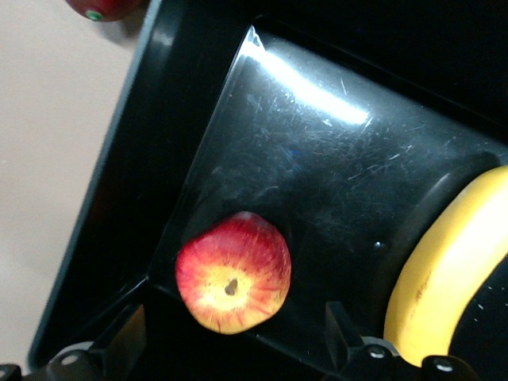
Aligning the fingers with the banana, as seen in the wrist camera, takes a vertical move of 0.026 m up.
The distance from the camera to the banana is 0.181 m.
Only counting the approach direction, the apple at (233, 269) is forward of the fingertip plane by 0.007 m.
Measured left/right from the fingertips, the banana sits 0.130 m right.
The sideways and vertical offset from the gripper's axis to the apple at (233, 269) is 0.002 m left and 0.020 m up.
